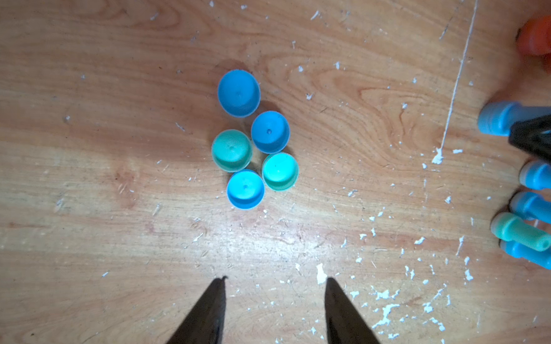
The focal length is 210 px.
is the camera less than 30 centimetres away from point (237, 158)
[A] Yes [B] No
A
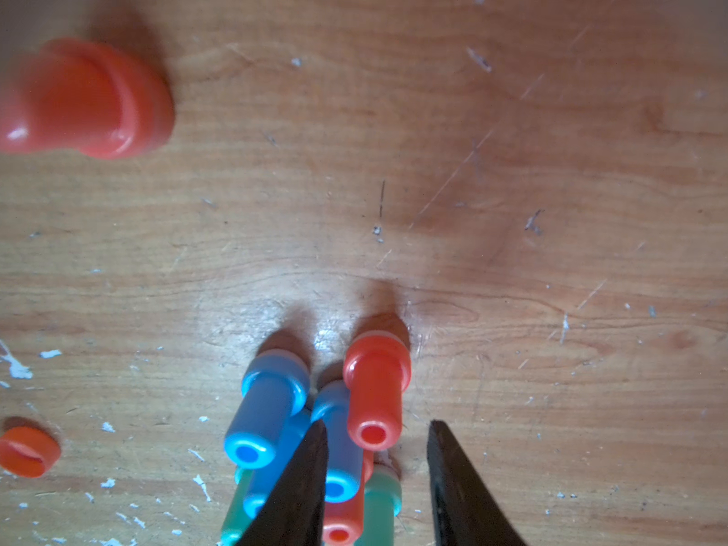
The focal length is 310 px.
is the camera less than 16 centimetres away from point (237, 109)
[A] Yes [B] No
A
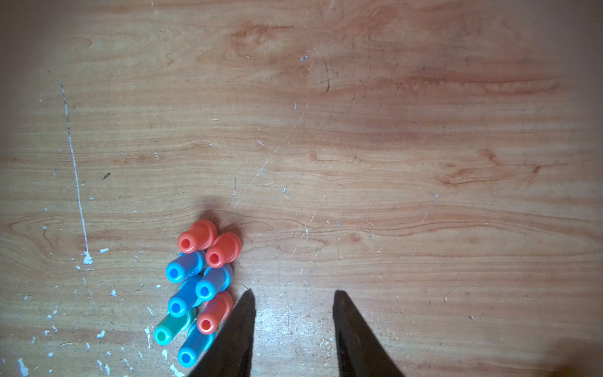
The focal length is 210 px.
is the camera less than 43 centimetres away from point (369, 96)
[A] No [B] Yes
B
